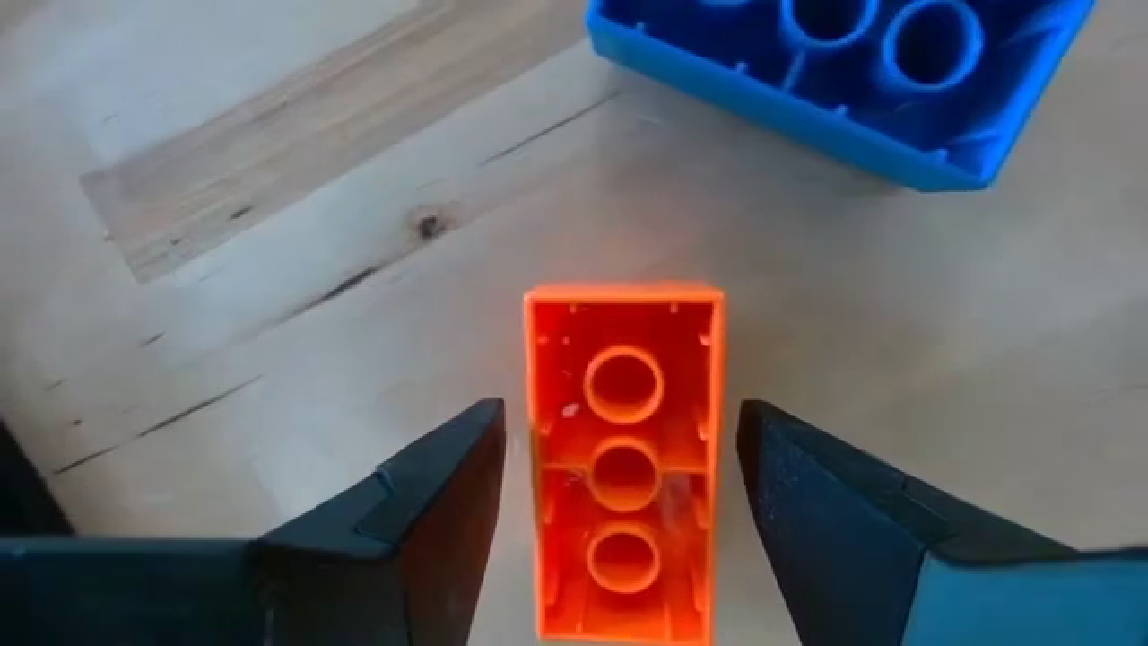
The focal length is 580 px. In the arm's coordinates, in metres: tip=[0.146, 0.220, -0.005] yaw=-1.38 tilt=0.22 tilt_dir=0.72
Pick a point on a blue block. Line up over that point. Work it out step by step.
Blue block: pixel (861, 81)
Where the gripper would land: (632, 430)
Gap right in the image ~ 0.035 m
Gap up in the image ~ 0.059 m
Image right, in the arm's axes = (cos(yaw), sin(yaw)) = (cos(-1.38), sin(-1.38)) = (0.190, -0.982)
Image up, in the arm's axes = (-sin(yaw), cos(yaw)) = (0.982, 0.190)
Move = gap right * image right + gap up * image up = 0.035 * (0.190, -0.982) + 0.059 * (0.982, 0.190) = (0.065, -0.023) m
Goal = tip + move = (0.146, 0.220) + (0.065, -0.023) = (0.211, 0.197) m
Distance to move = sqrt(0.065**2 + (-0.023)**2) = 0.069 m
Already lined up (within 0.02 m)? 0.069 >= 0.02, so no
